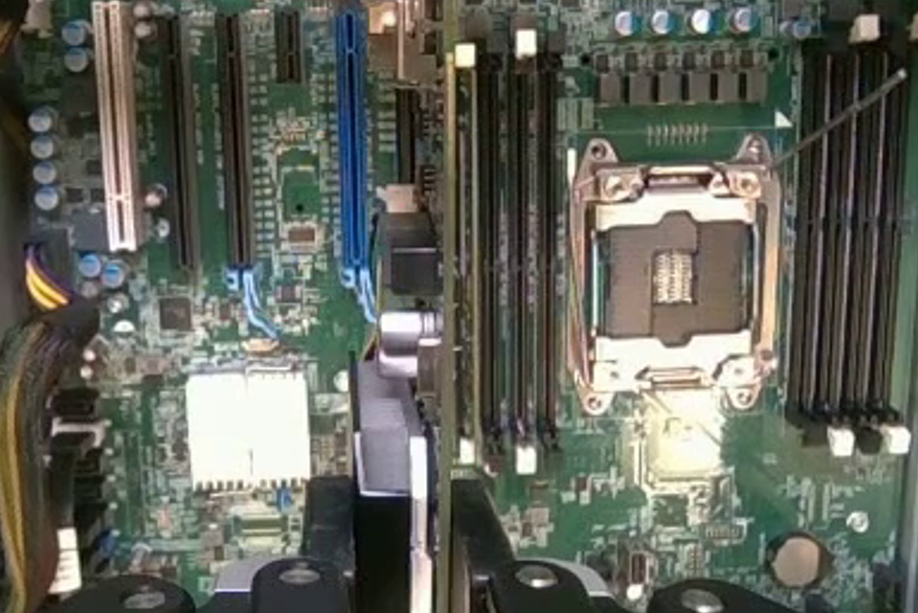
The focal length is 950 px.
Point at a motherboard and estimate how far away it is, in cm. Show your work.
Position in the image: (680, 82)
Opposite edges: (34, 177), (911, 216)
Size in the image = sqrt((911 - 34)^2 + (216 - 177)^2) = 878 px
Real size ≈ 31.3 cm
Distance from the camera = focal length * real size / size in the image = 950 * 31.3 / 878 = 33.9 cm
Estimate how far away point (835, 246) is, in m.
0.338
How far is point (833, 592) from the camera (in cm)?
36.2
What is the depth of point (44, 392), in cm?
26.9
